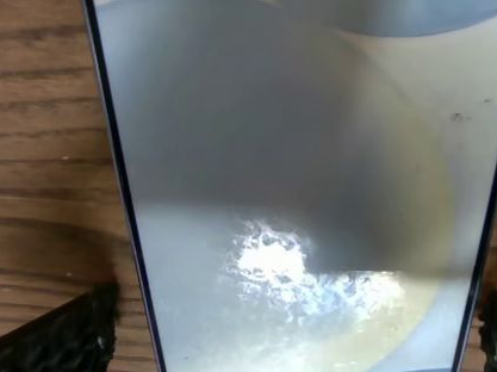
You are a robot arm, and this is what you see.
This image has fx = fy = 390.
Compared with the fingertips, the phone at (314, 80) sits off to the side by 0.3cm to the right.
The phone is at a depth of 7.1cm.
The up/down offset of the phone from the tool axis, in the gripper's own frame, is 5.7cm up.
